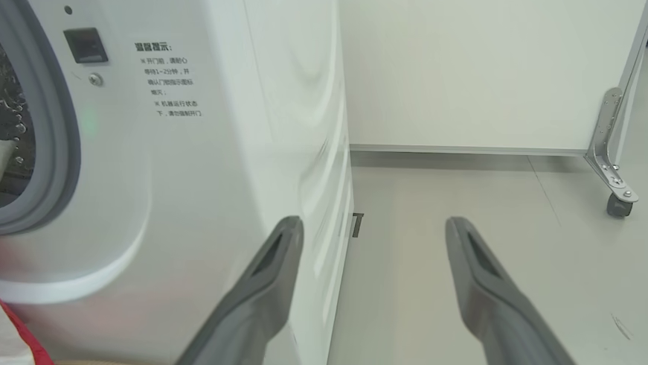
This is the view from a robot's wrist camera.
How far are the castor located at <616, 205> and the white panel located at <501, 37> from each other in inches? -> about 17.0 inches
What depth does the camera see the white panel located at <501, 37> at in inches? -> about 29.4 inches
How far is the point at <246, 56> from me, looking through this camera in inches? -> about 10.2 inches
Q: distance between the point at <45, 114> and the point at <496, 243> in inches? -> about 28.2 inches
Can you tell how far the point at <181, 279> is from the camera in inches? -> about 13.0 inches
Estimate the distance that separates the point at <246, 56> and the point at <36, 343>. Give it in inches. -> about 15.3 inches
